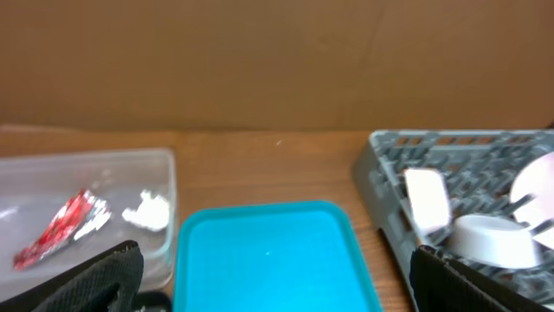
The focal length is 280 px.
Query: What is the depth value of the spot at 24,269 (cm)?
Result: Around 41.3 centimetres.
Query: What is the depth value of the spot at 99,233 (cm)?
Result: Around 46.3 centimetres.
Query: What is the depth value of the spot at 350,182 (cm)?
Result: Around 61.1 centimetres.
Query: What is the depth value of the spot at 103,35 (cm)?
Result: Around 47.6 centimetres.
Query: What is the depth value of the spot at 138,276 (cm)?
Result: Around 9.4 centimetres.
